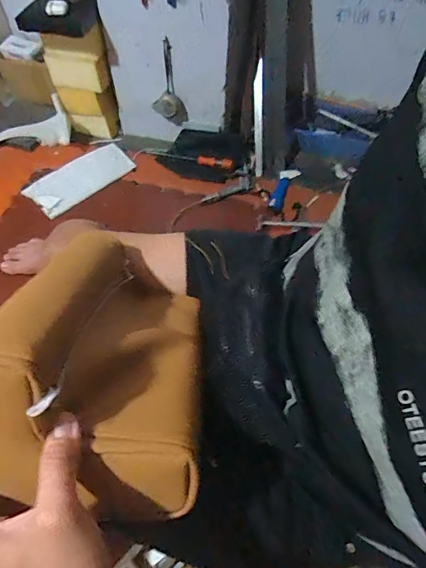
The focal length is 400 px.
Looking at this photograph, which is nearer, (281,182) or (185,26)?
(185,26)

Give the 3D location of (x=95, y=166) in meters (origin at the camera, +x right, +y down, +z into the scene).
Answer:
(-0.329, -0.329, 1.130)

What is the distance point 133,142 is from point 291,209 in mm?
522

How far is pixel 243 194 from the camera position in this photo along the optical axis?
1.09 m

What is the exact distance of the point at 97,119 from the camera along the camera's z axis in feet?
3.84

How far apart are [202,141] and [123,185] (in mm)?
271

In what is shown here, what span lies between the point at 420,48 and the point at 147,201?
85.4 centimetres

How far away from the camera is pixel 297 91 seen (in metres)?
1.20

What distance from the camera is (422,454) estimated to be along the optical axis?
0.23 meters

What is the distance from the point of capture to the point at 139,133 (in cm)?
122.1

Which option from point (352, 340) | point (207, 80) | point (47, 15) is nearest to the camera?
point (352, 340)

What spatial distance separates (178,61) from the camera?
1.06 meters

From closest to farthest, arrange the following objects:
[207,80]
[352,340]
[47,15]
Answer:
1. [352,340]
2. [47,15]
3. [207,80]

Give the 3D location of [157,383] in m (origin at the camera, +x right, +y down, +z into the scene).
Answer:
(-0.048, 0.086, 0.348)

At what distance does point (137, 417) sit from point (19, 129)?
1.19m

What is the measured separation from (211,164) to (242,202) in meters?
0.17

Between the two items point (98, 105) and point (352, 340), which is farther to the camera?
point (98, 105)

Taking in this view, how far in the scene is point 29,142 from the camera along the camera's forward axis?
1.18 meters

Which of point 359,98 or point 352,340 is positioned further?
point 359,98

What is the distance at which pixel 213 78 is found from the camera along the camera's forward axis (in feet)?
3.56

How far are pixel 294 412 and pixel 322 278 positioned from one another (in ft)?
0.40

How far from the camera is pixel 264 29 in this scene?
1.09 meters

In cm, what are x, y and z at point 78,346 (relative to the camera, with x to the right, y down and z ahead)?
(-11.1, 5.1, 33.1)
